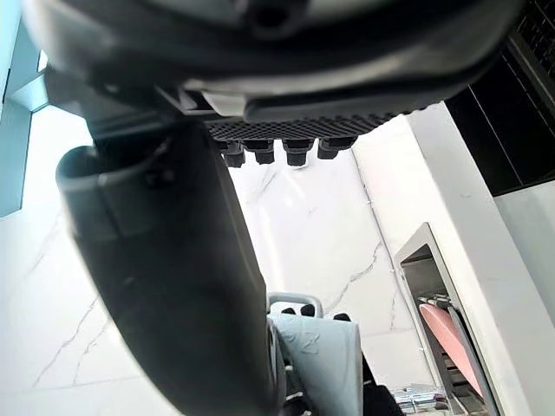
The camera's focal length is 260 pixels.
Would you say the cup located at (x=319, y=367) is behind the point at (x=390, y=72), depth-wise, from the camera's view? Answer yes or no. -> yes
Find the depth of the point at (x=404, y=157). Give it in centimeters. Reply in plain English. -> The distance from the camera to the point at (x=404, y=157) is 28.1 cm.
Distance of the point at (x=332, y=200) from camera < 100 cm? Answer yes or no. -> yes
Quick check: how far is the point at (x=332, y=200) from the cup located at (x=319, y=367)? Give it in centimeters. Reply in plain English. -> The cup located at (x=319, y=367) lies at a distance from the point at (x=332, y=200) of about 71.3 cm.
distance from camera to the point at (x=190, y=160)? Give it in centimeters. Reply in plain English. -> Looking through the camera, the point at (x=190, y=160) is about 5.3 cm away.
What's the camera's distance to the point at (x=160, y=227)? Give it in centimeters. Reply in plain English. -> The point at (x=160, y=227) lies at roughly 5.0 cm from the camera.
